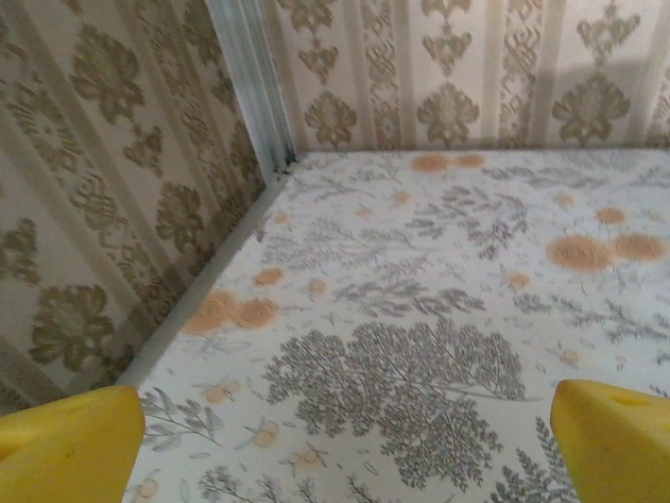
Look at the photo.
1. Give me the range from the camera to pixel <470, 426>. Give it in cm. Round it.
That's 22 cm.
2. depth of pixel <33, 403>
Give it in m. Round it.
Looks like 0.29 m.
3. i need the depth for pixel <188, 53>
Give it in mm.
About 403 mm from the camera.
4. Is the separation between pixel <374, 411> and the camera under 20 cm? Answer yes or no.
no
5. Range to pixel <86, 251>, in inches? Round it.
I'd estimate 12 in.
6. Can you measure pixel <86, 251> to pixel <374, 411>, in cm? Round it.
~25 cm
